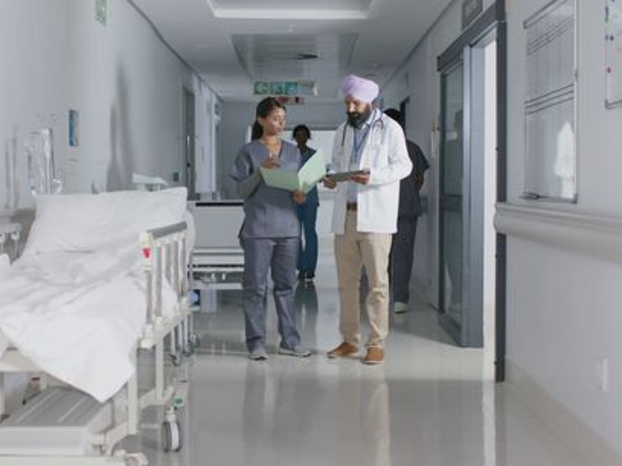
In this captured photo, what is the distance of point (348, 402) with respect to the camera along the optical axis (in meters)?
5.01

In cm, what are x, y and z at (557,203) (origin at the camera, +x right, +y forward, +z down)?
(113, 444, -14)

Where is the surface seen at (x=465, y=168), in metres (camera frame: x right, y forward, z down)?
(1.08, 6.76, -0.45)

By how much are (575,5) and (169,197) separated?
196cm

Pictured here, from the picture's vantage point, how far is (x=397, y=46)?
10623 millimetres

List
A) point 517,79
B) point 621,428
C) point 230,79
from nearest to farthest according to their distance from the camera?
point 621,428 < point 517,79 < point 230,79

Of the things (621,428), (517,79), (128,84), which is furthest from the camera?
(128,84)

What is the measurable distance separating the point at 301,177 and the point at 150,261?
232cm

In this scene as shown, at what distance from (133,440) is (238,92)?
13.5m

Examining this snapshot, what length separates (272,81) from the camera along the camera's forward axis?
593 inches

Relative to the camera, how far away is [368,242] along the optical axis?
5.96 meters

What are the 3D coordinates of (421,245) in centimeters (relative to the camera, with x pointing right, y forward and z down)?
(113, 989, 13)

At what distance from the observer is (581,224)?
12.3 feet

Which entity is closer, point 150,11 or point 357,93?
point 357,93

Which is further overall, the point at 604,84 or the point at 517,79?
the point at 517,79

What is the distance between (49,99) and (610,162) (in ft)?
10.3

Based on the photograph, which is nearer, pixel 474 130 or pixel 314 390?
pixel 314 390

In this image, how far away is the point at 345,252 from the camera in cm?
621

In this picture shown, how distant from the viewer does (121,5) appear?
7513 millimetres

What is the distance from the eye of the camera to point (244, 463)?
154 inches

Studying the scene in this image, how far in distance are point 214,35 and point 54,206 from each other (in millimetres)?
6047

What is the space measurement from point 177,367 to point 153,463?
5.69ft

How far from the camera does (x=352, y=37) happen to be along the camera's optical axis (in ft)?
33.3
